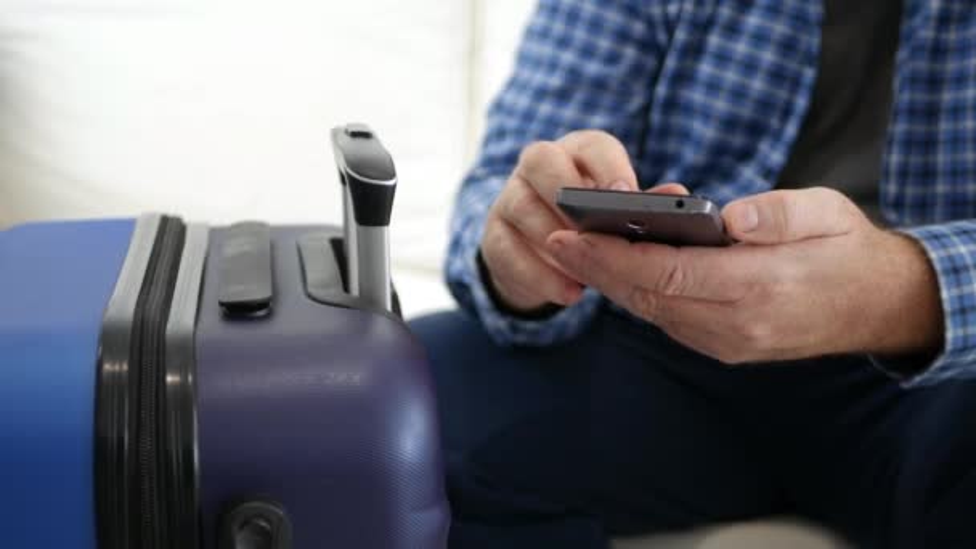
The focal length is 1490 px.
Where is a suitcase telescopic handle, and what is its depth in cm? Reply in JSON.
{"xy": [366, 211], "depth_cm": 72.3}
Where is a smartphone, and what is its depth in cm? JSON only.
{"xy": [646, 215], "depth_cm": 68.7}
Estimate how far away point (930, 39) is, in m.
0.929
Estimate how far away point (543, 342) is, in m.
0.957
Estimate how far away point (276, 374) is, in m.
0.683
